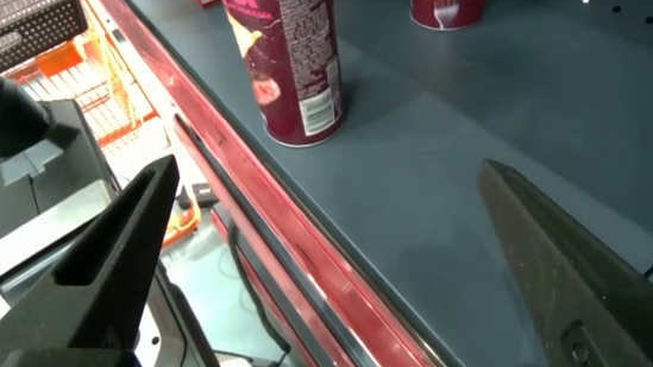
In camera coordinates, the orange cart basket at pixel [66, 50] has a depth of 27.6 inches.
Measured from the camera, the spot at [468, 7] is 13.8 inches away.
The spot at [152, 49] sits 17.0 inches from the camera.
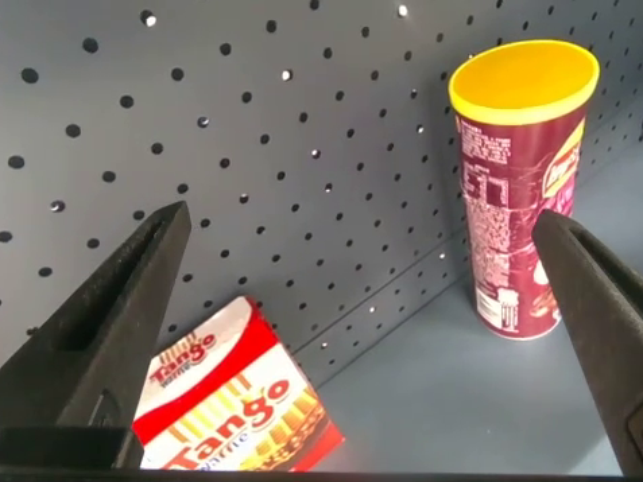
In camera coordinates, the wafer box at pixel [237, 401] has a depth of 10.5 inches.
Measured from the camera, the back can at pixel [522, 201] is 11.4 inches away.
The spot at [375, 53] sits 10.4 inches from the camera.
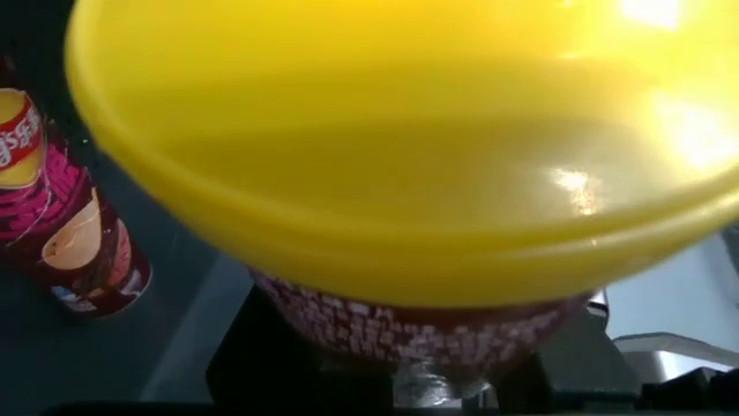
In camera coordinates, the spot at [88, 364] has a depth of 10.5 inches.
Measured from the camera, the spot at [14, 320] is 10.9 inches away.
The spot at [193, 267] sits 12.9 inches from the camera.
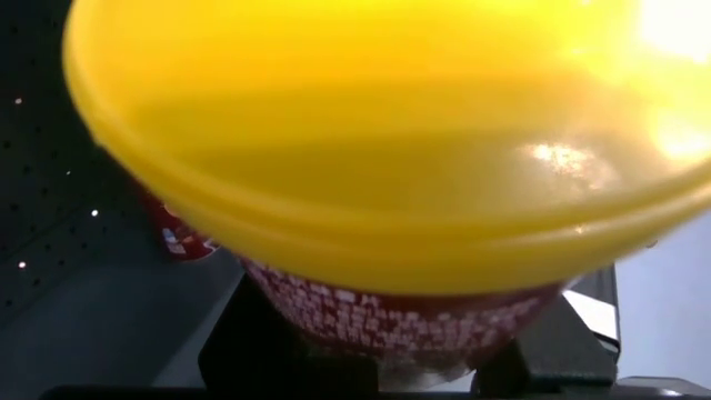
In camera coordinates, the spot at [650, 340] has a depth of 18.0 inches.
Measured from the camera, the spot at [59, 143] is 12.5 inches away.
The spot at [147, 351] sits 12.3 inches from the camera.
